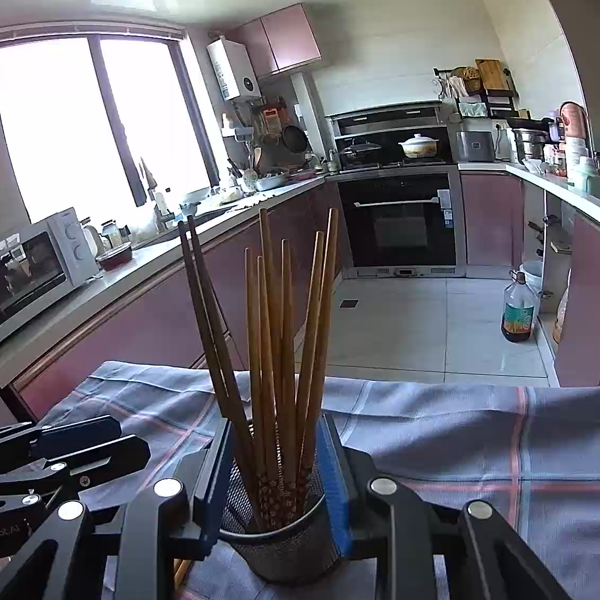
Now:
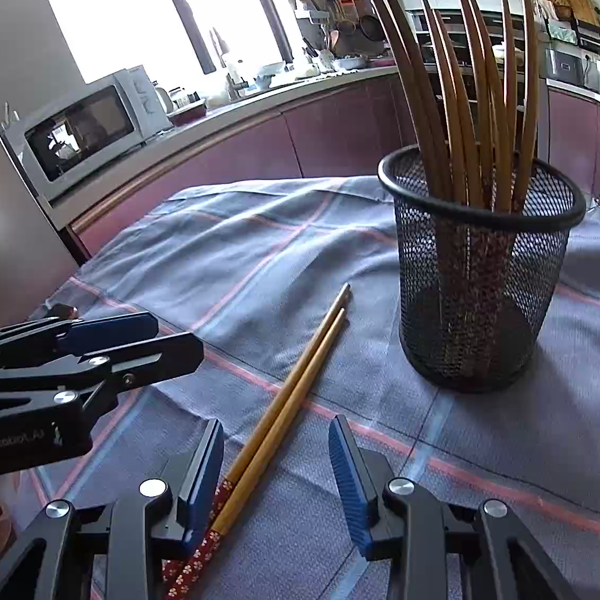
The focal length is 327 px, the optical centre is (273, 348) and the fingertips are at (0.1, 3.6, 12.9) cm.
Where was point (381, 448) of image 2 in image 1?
out of view
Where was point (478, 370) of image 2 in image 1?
[285, 577]
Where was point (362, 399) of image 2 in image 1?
[214, 590]
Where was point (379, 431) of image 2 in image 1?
out of view
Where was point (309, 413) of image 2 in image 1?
[181, 597]
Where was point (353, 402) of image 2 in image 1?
[208, 591]
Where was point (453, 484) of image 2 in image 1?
out of view
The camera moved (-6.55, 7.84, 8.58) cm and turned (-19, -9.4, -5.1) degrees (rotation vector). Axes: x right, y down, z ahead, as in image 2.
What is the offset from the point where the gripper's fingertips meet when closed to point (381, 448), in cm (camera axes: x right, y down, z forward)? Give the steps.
In image 1: out of view, so can't triangulate
Estimated depth ≈ 13.8 cm
Right of the camera ≈ 4.9 cm
Down from the camera ≈ 4.5 cm
From the fingertips = (right, down, depth) - fingertips = (4.9, 4.5, 13.8) - (0.1, 3.6, 12.9) = (4.8, 0.9, 0.9) cm
Between the fingers? maybe
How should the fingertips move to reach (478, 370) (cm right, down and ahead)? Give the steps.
In image 1: (285, 577)
Lens distortion: too large to triangulate
Estimated depth ≈ 12.9 cm
Right of the camera ≈ 9.5 cm
Down from the camera ≈ 1.0 cm
From the fingertips = (right, down, depth) - fingertips = (9.5, 1.0, 12.9) - (0.1, 3.6, 12.9) = (9.4, -2.6, 0.0) cm
Between the fingers? no
